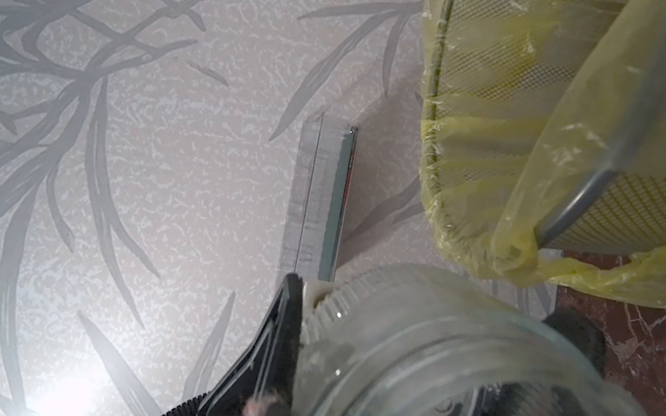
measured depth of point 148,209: 649 mm
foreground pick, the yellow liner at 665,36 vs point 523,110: The yellow liner at 665,36
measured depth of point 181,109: 645 mm
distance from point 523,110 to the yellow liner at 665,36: 241 mm
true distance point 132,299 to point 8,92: 360 mm
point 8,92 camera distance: 620 mm
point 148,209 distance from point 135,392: 275 mm
